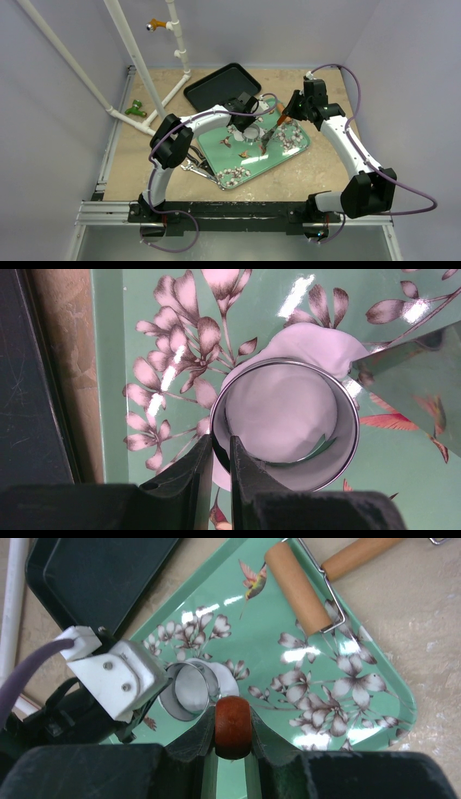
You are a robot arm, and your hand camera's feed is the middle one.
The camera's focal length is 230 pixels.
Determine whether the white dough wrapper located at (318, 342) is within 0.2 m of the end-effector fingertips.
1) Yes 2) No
1
